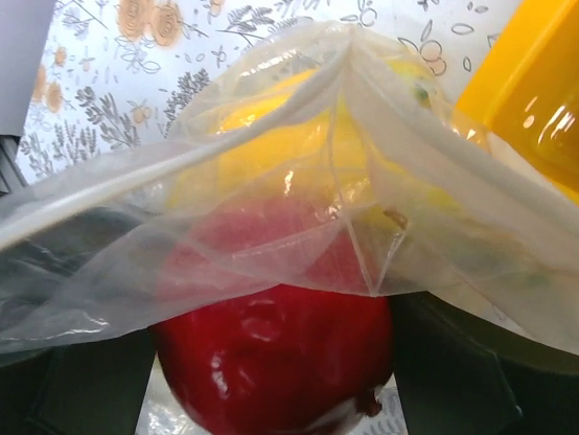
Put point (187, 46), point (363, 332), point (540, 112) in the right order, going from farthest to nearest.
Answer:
1. point (187, 46)
2. point (540, 112)
3. point (363, 332)

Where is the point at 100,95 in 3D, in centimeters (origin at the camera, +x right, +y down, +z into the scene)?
(-15.7, -10.1, 33.7)

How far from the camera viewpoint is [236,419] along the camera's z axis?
3.73 inches

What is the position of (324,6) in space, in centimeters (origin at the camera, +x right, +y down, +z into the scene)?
(1.8, -10.7, 21.2)

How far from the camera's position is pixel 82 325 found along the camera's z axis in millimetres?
91

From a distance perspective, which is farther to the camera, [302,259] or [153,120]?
[153,120]

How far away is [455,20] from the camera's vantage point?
17.7 centimetres

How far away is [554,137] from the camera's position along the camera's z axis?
0.511 feet

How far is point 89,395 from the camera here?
89 millimetres

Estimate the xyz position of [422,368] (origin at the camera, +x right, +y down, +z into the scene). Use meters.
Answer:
(0.036, 0.041, 0.110)

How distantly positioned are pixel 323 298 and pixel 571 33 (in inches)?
3.91

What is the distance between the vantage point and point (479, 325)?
0.095m

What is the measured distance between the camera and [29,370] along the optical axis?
0.068 meters

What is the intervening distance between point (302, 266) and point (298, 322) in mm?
14

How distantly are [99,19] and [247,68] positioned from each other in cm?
18.0

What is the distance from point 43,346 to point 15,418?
1.7cm

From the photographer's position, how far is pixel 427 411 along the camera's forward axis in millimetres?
105

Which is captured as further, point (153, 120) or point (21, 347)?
point (153, 120)

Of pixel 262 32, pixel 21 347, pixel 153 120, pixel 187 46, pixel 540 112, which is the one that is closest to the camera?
pixel 21 347

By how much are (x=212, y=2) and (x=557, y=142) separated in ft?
0.685

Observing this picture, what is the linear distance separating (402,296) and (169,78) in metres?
0.232

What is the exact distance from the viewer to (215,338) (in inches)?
3.87
